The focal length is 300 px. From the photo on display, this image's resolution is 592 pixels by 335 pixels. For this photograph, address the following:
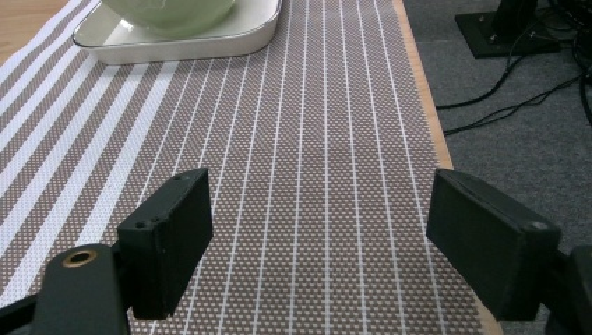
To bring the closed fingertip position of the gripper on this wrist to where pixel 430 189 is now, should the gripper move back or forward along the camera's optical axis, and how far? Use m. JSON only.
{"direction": "forward", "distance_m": 0.020}

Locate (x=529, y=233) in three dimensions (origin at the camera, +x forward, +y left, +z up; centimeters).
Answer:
(6.1, -4.7, -1.3)

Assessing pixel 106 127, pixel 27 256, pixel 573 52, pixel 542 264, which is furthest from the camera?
pixel 573 52

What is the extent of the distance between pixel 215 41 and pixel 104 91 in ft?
0.278

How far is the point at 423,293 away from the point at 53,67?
11.33 inches

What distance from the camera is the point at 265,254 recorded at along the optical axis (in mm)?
124

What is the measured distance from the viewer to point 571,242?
744 mm

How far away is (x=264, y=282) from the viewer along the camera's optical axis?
0.118m

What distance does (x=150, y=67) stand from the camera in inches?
8.41

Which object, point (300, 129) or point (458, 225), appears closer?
point (458, 225)

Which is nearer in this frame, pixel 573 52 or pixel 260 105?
pixel 260 105

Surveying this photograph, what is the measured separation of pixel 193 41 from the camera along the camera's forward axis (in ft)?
0.635

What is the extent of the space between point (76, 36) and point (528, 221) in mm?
275

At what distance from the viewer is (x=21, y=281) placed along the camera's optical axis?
0.128m

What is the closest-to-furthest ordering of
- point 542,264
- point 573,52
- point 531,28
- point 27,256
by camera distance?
point 542,264, point 27,256, point 573,52, point 531,28

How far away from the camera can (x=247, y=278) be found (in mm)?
119

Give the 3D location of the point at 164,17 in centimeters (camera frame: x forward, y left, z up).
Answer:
(19.9, 8.6, 9.9)

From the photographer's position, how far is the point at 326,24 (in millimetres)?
218

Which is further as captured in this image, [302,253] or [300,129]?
[300,129]

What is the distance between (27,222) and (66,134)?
5.9 centimetres

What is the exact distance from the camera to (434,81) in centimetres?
113.1

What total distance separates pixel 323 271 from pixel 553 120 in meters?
1.193

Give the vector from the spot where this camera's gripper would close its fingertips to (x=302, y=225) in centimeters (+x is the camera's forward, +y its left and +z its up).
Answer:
(1.7, 0.6, -1.8)

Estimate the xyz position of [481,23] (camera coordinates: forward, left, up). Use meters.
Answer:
(1.278, -0.788, 0.612)

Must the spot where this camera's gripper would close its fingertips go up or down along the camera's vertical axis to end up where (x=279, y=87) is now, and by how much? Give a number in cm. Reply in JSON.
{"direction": "up", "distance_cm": 5.5}

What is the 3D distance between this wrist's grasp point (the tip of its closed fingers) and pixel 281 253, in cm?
3.4

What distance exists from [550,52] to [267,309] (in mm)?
1508
